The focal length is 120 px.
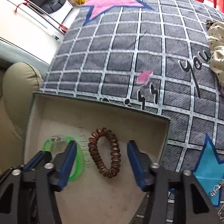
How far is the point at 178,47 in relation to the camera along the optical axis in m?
0.138

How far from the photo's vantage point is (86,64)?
184 millimetres

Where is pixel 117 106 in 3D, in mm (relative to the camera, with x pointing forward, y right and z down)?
(124, 5, -6)

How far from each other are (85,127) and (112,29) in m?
0.183

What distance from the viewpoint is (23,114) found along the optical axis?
36.0cm

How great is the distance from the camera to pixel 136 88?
150mm

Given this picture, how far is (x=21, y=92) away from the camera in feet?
1.121

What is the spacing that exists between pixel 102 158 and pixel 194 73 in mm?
173

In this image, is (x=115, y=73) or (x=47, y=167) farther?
(x=115, y=73)

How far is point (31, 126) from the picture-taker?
6.88 inches

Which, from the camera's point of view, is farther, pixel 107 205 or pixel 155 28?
pixel 155 28

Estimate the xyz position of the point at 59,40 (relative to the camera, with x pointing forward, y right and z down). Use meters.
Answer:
(0.946, -0.521, -0.735)

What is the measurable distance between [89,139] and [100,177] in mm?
59

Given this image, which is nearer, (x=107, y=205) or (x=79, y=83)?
(x=107, y=205)

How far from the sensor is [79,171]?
15.0cm

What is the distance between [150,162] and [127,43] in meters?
0.172

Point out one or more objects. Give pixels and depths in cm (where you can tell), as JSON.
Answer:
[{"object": "shallow beige tray", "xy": [142, 115], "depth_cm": 12.0}, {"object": "brown spiral hair tie", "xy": [105, 153]}]

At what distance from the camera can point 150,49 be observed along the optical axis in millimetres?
153
